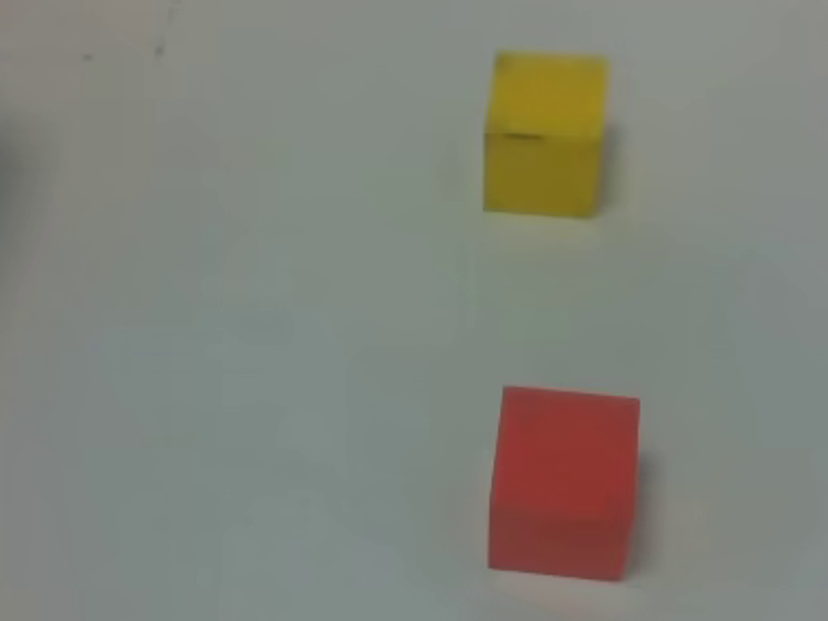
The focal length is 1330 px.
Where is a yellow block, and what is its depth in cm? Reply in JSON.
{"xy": [545, 134], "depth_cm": 45.1}
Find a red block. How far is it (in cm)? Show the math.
Location: (562, 482)
Opposite edges: (556, 577), (574, 392)
Size in pixels = sqrt((574 - 556)^2 + (577 - 392)^2) = 186 px
Physical size: about 5.5 cm
Distance from the camera = focal length * physical size / size in pixels = 1330 * 5.5 / 186 = 39.3 cm
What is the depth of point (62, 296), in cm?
46.5
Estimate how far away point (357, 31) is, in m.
0.547
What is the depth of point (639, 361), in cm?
44.3
